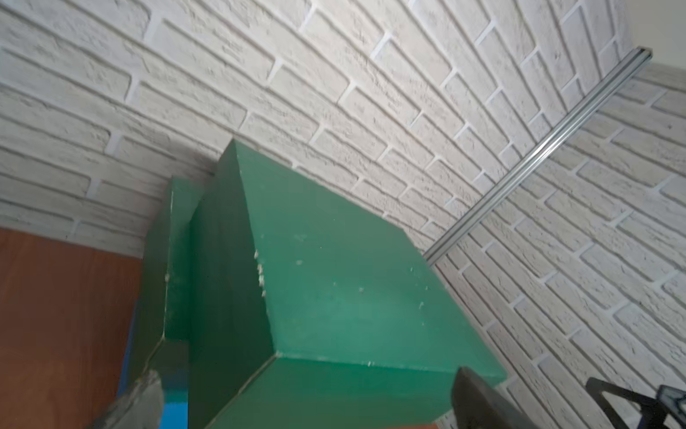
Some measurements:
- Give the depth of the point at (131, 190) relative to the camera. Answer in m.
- Around 0.495 m.
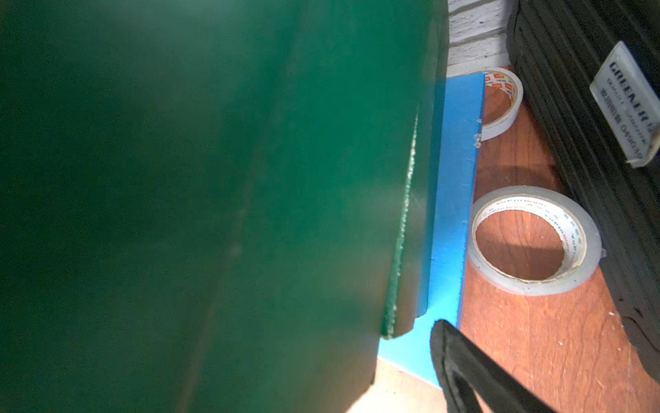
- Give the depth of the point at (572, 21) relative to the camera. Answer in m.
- Around 0.173 m.
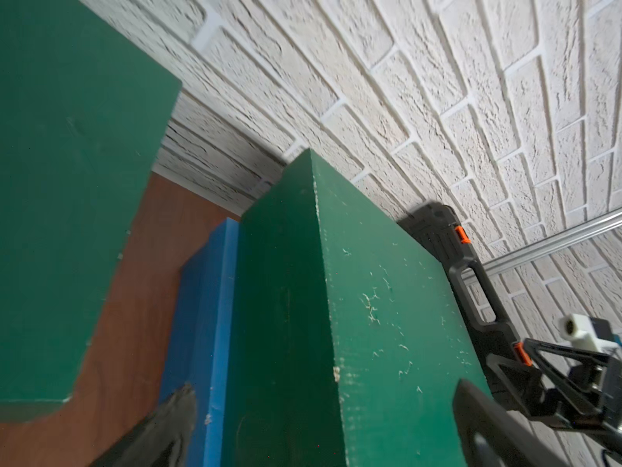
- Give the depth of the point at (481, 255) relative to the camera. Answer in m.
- Around 0.750 m.
